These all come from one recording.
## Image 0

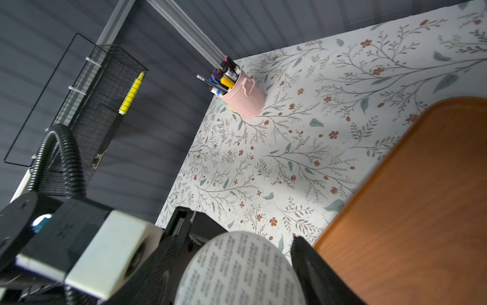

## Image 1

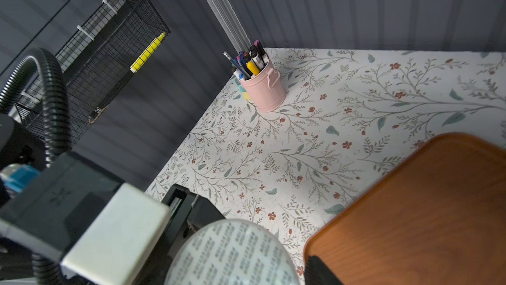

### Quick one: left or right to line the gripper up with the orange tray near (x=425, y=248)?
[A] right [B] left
[A]

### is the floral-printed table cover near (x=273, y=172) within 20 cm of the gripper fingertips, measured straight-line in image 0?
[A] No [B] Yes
[A]

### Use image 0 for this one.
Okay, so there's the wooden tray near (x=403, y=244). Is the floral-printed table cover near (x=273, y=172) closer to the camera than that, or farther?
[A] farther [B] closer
[A]

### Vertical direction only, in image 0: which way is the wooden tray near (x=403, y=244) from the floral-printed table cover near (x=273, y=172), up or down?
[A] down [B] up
[A]

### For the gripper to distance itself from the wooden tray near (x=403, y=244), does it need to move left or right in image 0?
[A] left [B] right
[A]

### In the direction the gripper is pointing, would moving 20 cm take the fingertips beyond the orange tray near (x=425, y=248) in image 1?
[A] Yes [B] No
[A]

